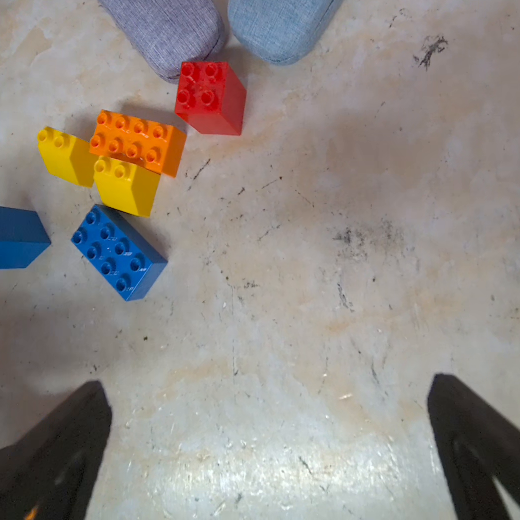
Q1. Drag the orange brick seen at (138, 141) horizontally toward the nearest side edge of the frame. Which of its sides is at the front, right or left?
A1. left

Q2. Should someone push the orange brick seen at (138, 141) rightward, as the camera sees it, to bring it within the gripper's reach?
A2. yes

